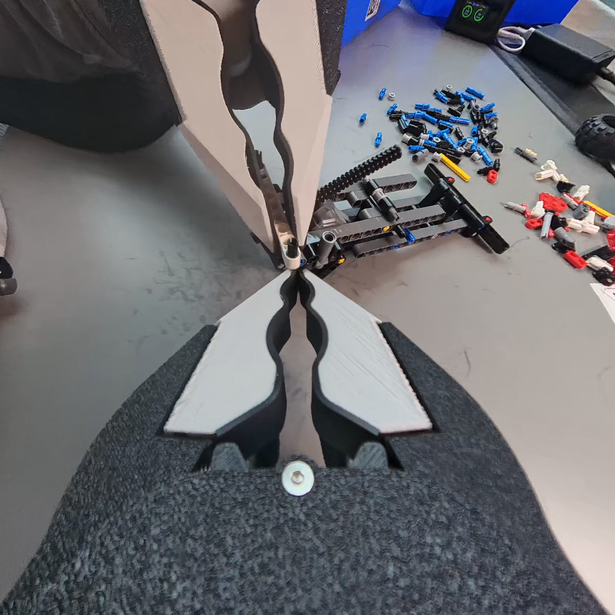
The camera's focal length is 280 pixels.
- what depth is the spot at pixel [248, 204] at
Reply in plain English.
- The spot at pixel [248, 204] sits 12 centimetres from the camera.
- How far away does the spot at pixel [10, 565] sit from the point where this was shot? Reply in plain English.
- Seen from the camera, the spot at pixel [10, 565] lies at a depth of 12 centimetres.
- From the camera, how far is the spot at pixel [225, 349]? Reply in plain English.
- The depth of the spot at pixel [225, 349] is 9 centimetres.
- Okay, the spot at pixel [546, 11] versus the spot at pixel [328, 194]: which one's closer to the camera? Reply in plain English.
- Between the spot at pixel [546, 11] and the spot at pixel [328, 194], the lens is nearest to the spot at pixel [328, 194].
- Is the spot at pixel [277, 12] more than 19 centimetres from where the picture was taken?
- No
